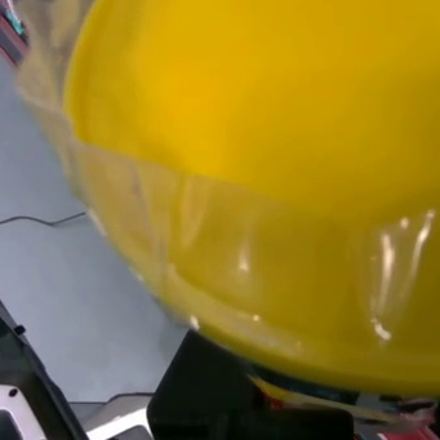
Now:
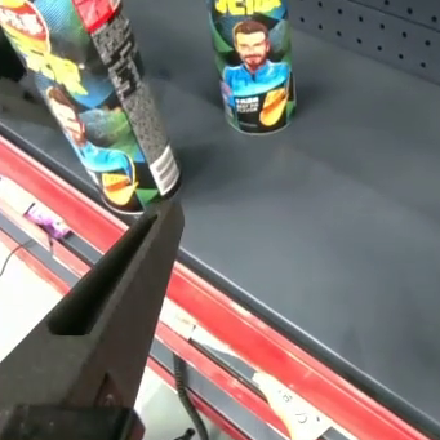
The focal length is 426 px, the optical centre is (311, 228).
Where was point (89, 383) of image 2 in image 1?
on the gripper
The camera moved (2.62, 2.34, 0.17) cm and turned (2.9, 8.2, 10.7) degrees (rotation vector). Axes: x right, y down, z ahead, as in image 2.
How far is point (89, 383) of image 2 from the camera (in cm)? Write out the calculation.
In image 1: it moves with the camera, so can't triangulate
Estimated depth ≈ 7.1 cm
